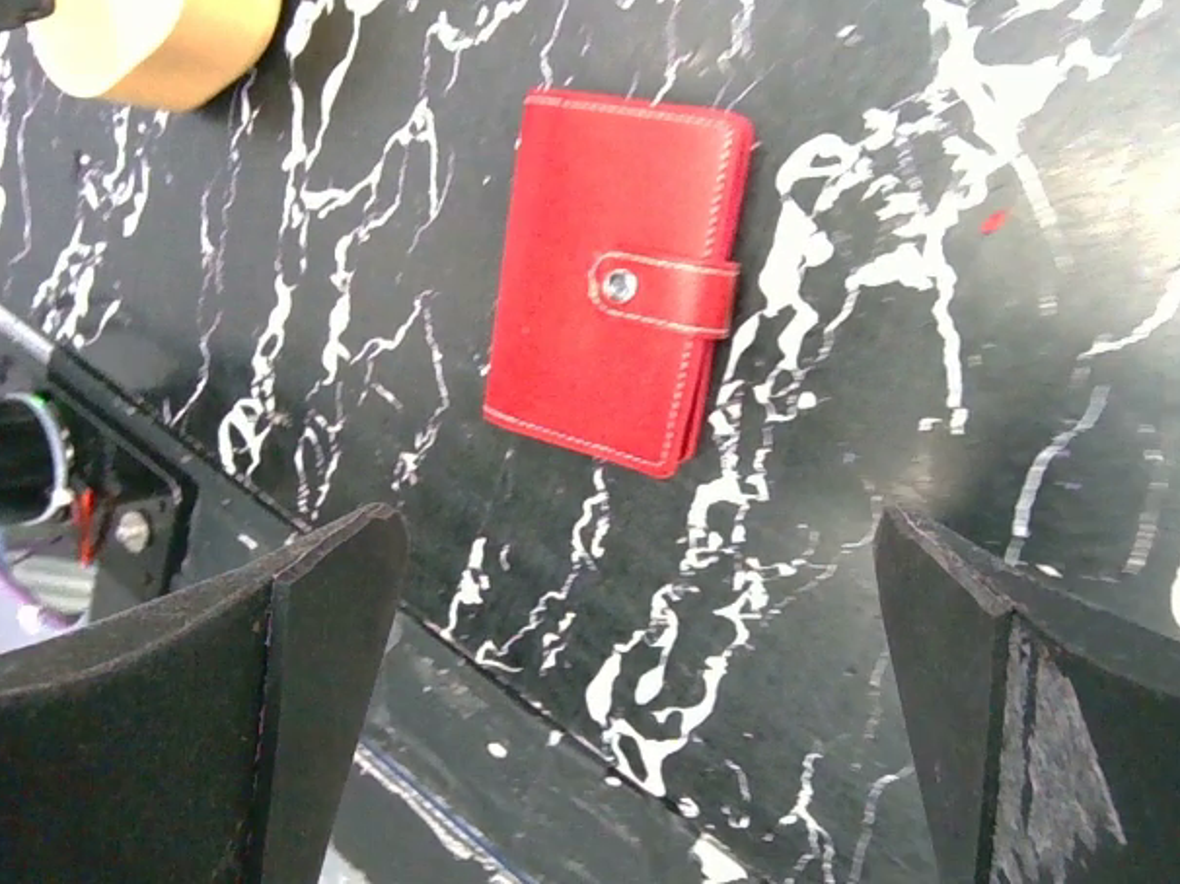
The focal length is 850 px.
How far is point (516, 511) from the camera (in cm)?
29.9
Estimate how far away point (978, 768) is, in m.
0.101
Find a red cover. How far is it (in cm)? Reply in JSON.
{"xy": [618, 269], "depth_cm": 24.3}
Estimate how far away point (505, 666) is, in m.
0.309
